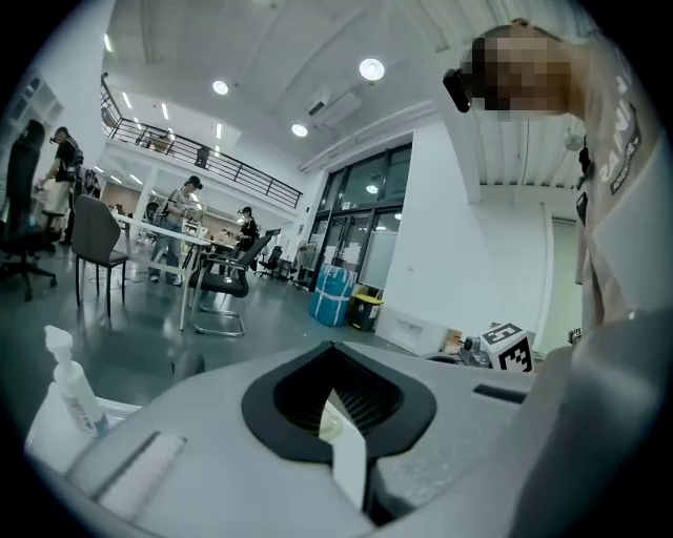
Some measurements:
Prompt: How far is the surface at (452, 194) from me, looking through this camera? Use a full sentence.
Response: The depth of the surface at (452, 194) is 2.19 metres.

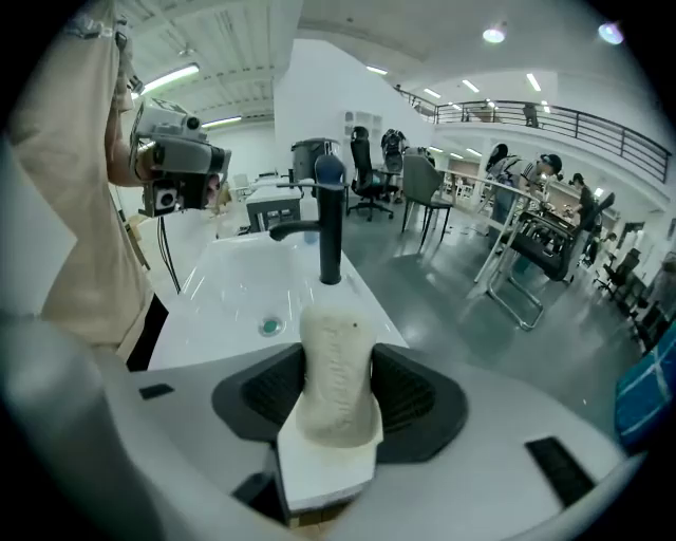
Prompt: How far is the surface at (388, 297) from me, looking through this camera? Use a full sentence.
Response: The depth of the surface at (388, 297) is 0.98 metres.

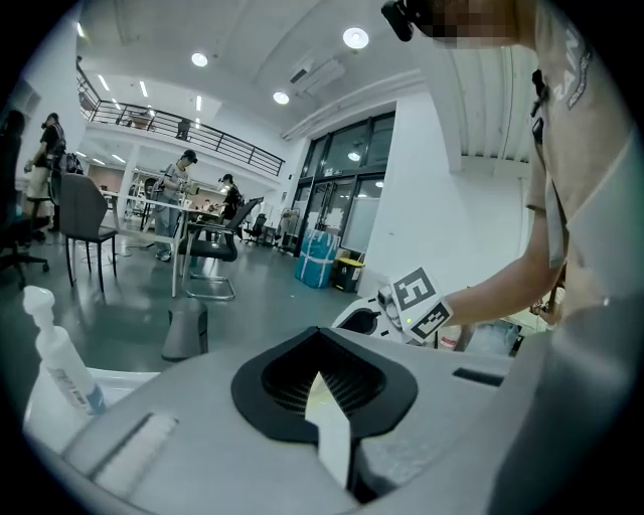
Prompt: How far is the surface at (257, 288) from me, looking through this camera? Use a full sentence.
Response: The depth of the surface at (257, 288) is 1.82 metres.

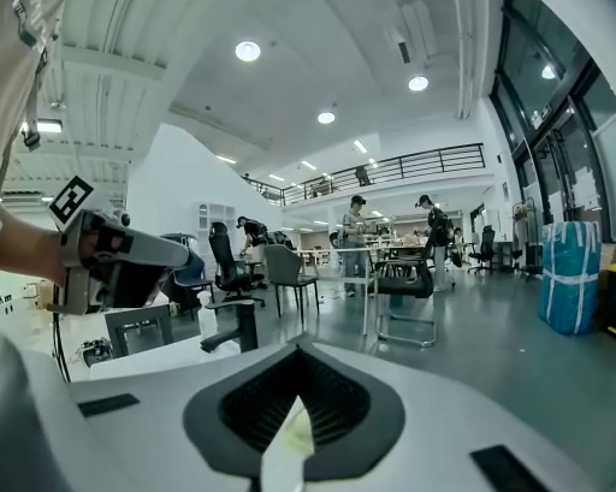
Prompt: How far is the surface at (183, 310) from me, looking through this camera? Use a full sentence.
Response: The depth of the surface at (183, 310) is 2.06 metres.

